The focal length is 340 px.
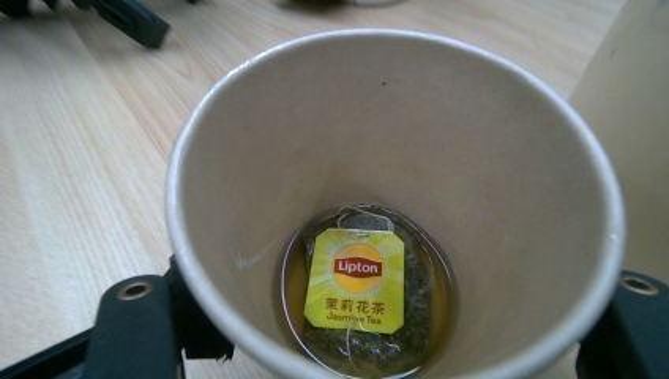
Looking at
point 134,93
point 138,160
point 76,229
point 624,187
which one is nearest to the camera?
point 624,187

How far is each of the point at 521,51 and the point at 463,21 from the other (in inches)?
2.22

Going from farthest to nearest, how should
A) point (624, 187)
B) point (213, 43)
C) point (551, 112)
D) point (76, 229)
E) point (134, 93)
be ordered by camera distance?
1. point (213, 43)
2. point (134, 93)
3. point (76, 229)
4. point (624, 187)
5. point (551, 112)

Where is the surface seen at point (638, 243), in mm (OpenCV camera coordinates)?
(100, 18, 111)

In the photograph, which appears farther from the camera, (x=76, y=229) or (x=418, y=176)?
(x=76, y=229)

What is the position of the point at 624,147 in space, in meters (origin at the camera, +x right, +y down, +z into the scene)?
(0.094, -0.014, 0.110)

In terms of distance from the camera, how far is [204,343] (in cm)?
7.3

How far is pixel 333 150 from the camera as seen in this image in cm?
12.2

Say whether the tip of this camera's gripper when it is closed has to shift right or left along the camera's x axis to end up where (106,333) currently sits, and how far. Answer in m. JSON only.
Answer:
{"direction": "left", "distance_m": 0.047}

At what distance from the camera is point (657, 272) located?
109 millimetres

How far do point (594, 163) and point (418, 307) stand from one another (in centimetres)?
6.2

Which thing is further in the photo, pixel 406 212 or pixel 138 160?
pixel 138 160

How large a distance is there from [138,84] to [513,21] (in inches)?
11.45

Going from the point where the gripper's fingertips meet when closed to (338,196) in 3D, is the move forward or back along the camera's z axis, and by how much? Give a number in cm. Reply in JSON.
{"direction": "forward", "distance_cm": 2.9}

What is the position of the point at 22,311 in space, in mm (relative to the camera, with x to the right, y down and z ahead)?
(-115, 45, 127)

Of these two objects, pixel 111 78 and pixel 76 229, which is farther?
pixel 111 78

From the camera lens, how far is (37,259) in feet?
0.46

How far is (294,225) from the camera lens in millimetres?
131

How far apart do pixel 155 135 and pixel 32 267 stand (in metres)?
0.08

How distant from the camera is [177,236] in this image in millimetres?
60

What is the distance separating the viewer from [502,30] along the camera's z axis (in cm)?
27.0

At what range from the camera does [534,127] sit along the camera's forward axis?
0.08m

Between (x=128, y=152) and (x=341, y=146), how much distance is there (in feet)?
0.41

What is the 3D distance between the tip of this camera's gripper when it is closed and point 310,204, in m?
0.03

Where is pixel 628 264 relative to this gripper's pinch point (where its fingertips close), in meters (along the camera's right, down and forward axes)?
(0.090, 0.017, 0.001)

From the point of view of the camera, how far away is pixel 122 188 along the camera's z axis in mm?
164

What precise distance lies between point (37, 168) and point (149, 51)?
0.12 m
